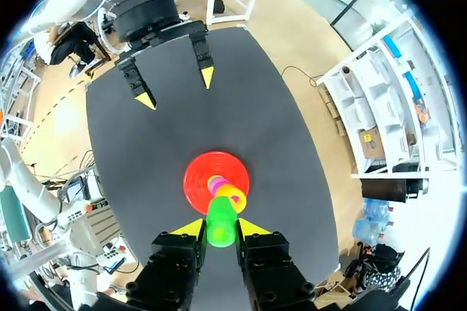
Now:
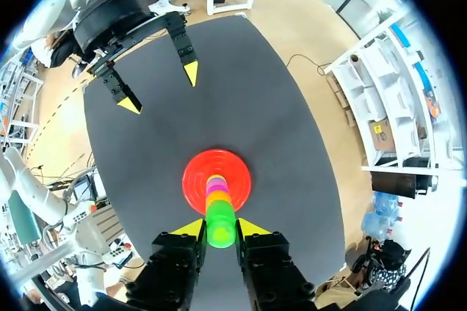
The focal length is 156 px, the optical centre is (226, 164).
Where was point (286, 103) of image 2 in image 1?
[281, 111]
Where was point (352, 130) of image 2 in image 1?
[342, 140]
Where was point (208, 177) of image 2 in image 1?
[208, 178]
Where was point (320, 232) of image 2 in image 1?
[315, 233]
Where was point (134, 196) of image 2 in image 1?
[134, 196]
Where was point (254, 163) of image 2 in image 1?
[252, 166]
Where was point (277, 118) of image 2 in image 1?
[274, 125]
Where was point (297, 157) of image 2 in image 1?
[291, 161]
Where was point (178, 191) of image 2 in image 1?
[179, 191]
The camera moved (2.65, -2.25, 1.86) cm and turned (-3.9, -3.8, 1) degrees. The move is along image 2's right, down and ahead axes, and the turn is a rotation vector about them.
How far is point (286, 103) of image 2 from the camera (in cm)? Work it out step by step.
Same point in image 1: (281, 111)
Lens distortion: too large to triangulate
Depth by eye ≈ 39.5 cm
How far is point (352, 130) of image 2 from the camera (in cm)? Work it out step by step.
Same point in image 1: (342, 140)
Lens distortion: too large to triangulate
Depth by eye ≈ 114.4 cm
